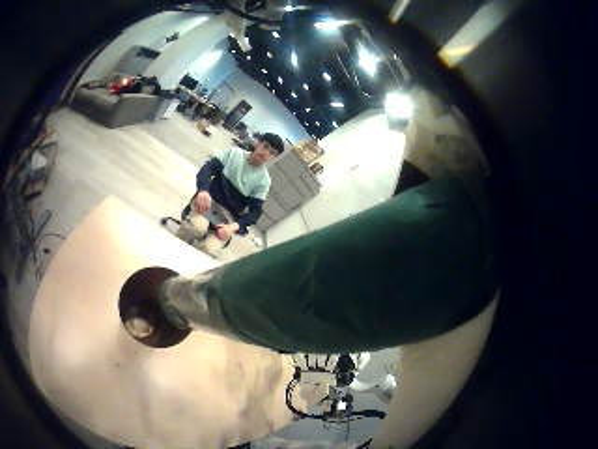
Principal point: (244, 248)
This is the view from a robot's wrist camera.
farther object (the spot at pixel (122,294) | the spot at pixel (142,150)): the spot at pixel (142,150)
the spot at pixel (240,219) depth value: 1.00 m
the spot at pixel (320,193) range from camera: 2.04 m
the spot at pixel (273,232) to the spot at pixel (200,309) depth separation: 2.37 m
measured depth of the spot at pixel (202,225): 0.75 m
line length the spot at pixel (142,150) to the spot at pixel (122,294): 2.42 m
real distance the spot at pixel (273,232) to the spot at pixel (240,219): 1.54 m
